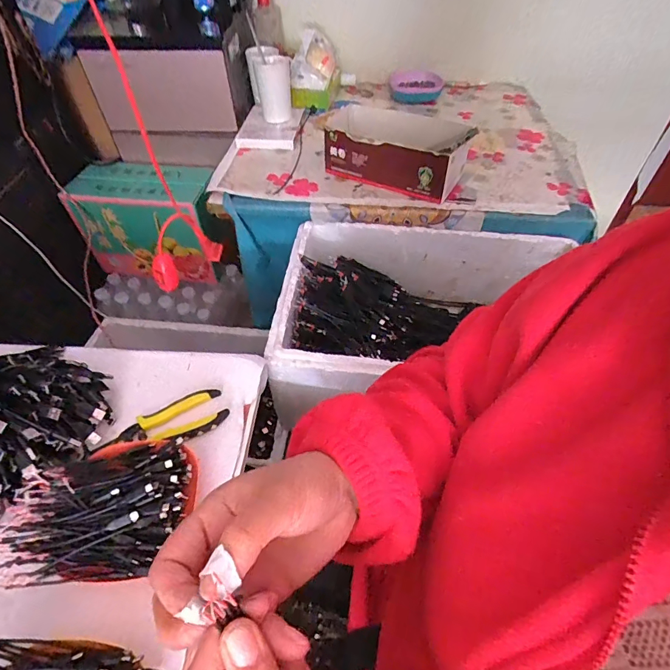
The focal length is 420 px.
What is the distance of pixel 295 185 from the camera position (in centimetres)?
81.1

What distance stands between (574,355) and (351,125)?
749mm

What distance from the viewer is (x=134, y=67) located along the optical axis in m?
0.814

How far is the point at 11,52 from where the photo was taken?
30.82 inches

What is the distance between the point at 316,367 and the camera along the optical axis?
0.590m

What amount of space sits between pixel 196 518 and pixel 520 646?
17.7 cm

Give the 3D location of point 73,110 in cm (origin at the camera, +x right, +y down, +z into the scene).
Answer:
(-59.7, -51.4, 94.9)

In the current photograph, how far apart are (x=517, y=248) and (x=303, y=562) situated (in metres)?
0.696

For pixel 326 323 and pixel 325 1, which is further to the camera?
pixel 325 1

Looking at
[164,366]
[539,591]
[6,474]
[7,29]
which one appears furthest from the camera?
[7,29]

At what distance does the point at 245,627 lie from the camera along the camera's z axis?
18.9 cm

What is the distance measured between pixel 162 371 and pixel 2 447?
0.182 meters

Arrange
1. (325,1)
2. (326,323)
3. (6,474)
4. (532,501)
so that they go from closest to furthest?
1. (532,501)
2. (6,474)
3. (326,323)
4. (325,1)

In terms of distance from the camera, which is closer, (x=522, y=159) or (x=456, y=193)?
(x=456, y=193)

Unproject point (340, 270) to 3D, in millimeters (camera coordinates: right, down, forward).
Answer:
(9, -108, 693)

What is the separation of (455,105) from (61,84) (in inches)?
35.85

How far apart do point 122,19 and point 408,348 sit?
94.2cm

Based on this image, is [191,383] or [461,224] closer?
[191,383]

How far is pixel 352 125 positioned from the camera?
0.840 meters

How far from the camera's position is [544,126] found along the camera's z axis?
3.218 ft

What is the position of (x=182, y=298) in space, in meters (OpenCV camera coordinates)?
(-0.389, -0.092, 1.060)

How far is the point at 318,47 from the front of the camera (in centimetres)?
93.3

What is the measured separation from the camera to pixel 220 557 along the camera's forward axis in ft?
0.649
